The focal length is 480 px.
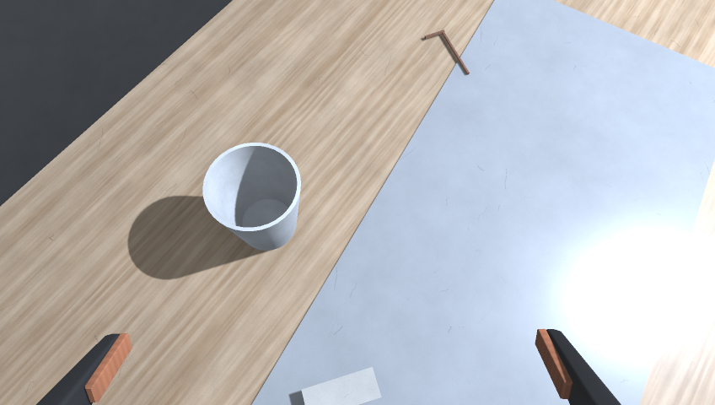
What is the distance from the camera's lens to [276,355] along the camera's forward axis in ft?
1.349

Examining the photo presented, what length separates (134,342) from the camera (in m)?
0.412

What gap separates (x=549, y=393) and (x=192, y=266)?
0.330 meters

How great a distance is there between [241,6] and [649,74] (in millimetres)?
467

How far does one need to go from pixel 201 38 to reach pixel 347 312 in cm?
34.5

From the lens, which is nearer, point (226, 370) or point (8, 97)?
point (226, 370)

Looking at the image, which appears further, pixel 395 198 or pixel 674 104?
pixel 674 104

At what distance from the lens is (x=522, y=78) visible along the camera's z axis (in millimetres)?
527

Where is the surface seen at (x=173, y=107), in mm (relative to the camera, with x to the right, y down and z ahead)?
(-193, -99, 503)

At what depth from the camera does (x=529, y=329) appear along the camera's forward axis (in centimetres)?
42.4

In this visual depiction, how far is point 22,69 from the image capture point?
559mm

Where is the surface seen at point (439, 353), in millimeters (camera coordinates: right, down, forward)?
(71, 130, 414)

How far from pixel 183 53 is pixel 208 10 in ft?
0.892

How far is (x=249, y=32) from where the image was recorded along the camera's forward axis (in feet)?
1.782

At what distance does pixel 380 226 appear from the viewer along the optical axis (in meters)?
0.457

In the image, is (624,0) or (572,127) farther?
(624,0)

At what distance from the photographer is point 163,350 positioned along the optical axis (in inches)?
16.15
